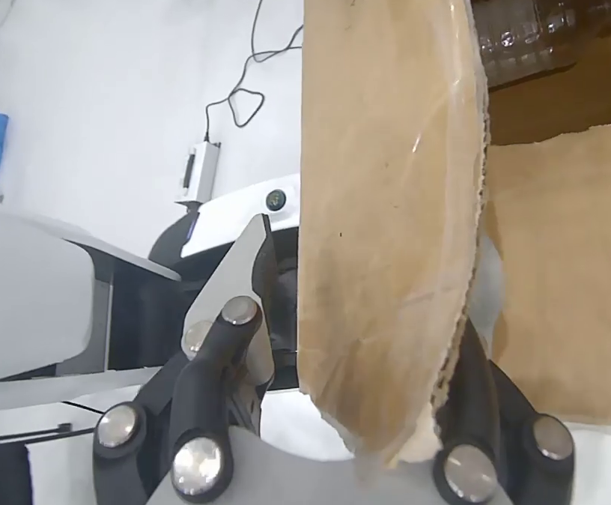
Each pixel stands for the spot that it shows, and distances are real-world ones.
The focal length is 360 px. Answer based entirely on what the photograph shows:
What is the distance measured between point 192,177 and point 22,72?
248.9 cm

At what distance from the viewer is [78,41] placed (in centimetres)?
228.9

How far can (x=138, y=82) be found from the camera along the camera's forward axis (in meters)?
1.828

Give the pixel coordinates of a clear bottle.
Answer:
[551, 30]

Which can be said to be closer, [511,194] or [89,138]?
[511,194]

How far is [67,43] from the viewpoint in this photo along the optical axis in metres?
2.383

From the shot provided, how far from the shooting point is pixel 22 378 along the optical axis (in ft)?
1.503

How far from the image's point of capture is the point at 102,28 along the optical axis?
215.8cm

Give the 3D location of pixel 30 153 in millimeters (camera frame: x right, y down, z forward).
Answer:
(-1739, -618, 2361)

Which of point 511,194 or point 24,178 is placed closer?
point 511,194

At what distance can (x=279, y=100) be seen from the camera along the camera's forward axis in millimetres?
1275

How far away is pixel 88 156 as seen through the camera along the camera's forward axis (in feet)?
6.412

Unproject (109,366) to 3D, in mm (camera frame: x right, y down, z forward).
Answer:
(-367, 213, 725)

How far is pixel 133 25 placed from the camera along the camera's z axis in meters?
1.962

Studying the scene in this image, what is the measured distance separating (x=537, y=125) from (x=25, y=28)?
402.4 cm

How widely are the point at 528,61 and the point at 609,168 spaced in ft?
0.636

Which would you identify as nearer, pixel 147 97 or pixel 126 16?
pixel 147 97

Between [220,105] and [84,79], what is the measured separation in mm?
1257
